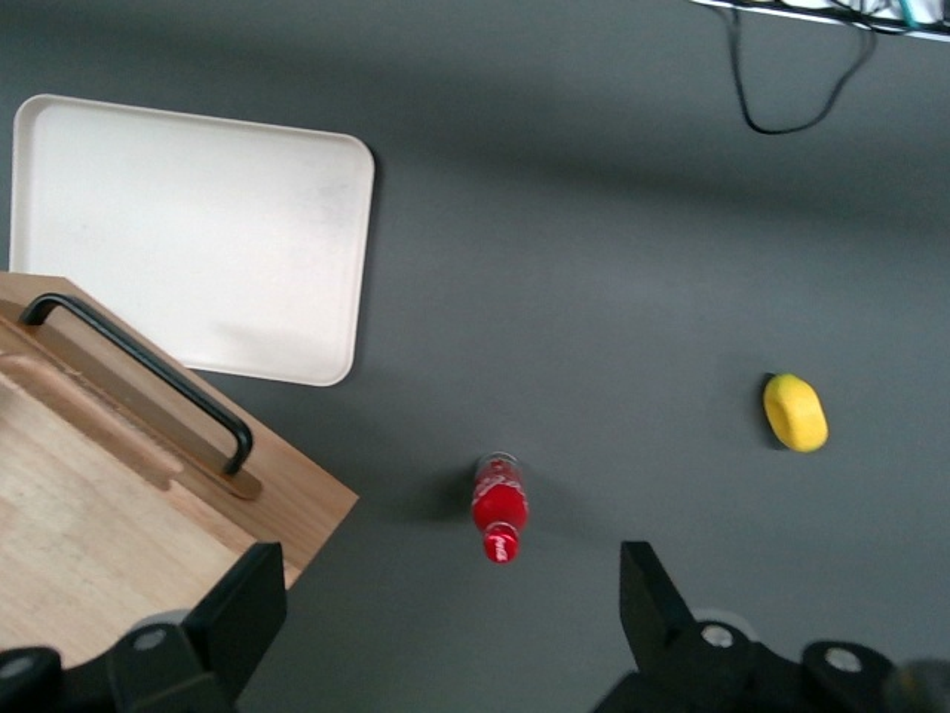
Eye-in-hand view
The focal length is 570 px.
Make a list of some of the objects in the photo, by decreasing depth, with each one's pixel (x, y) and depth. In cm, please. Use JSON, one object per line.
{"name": "white rectangular tray", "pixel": [235, 247], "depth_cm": 61.8}
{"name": "yellow lemon", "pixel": [794, 412], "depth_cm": 58.5}
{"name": "red soda bottle", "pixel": [499, 502], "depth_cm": 51.6}
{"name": "wooden cutting board", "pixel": [118, 507], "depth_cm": 35.7}

